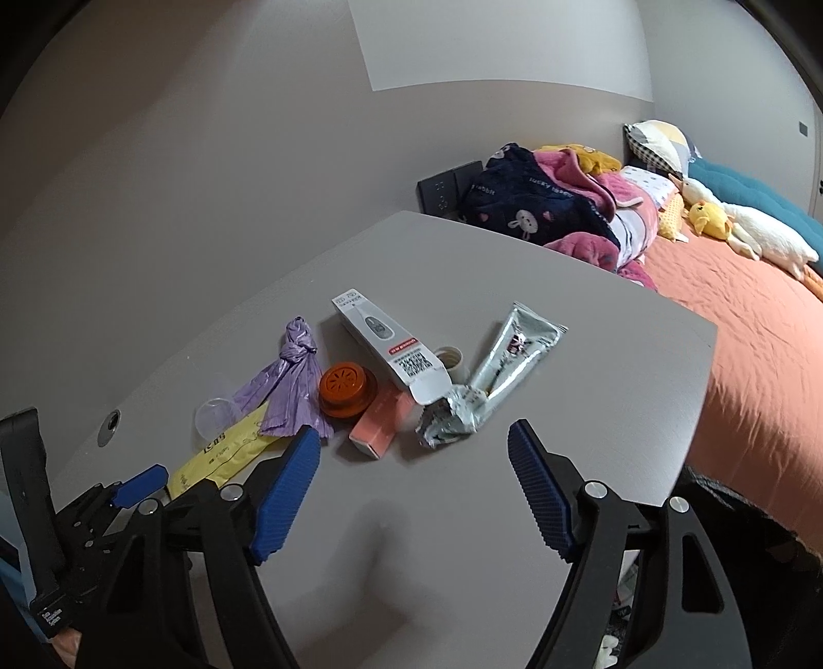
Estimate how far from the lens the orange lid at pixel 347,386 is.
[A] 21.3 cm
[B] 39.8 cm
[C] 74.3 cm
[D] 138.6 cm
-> [A]
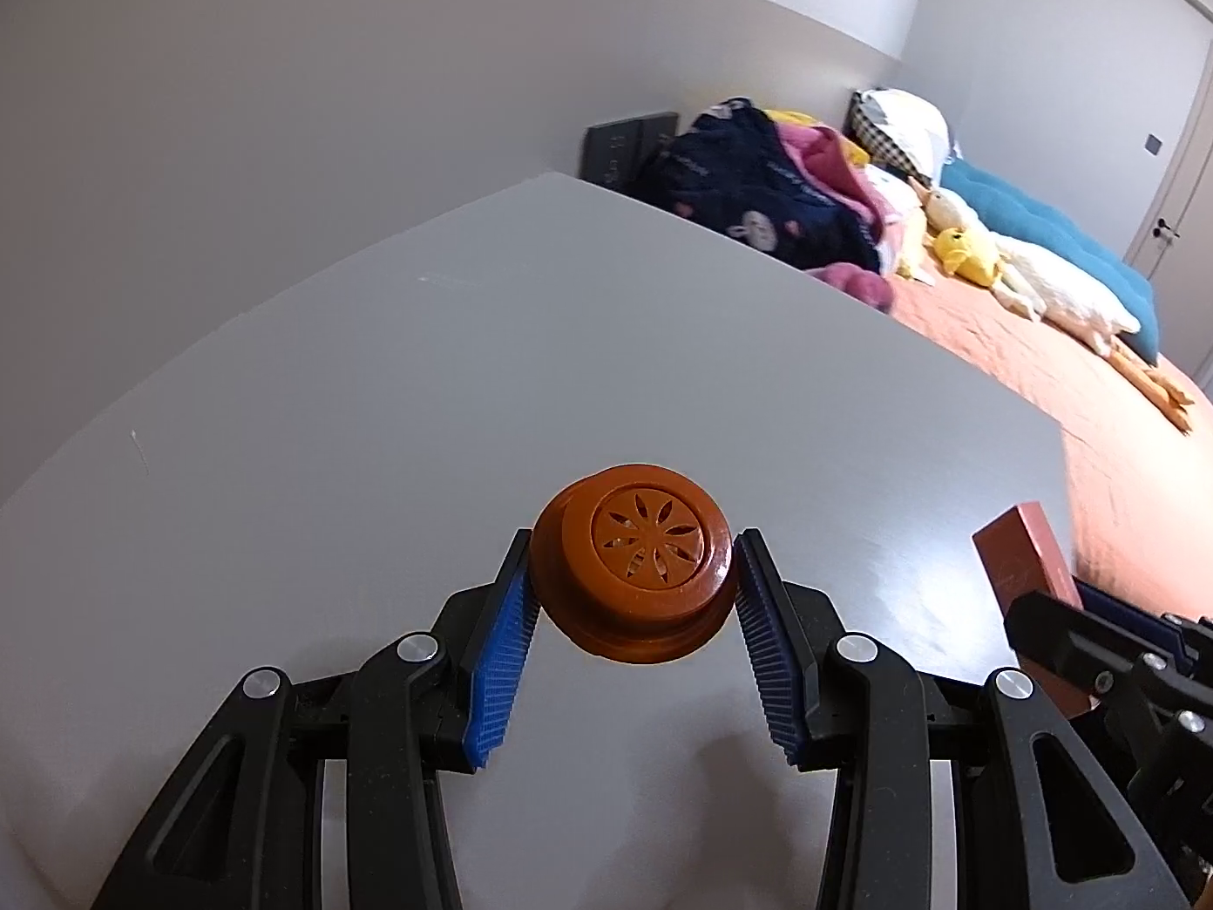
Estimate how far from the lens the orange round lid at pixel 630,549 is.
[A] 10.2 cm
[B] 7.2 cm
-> [A]
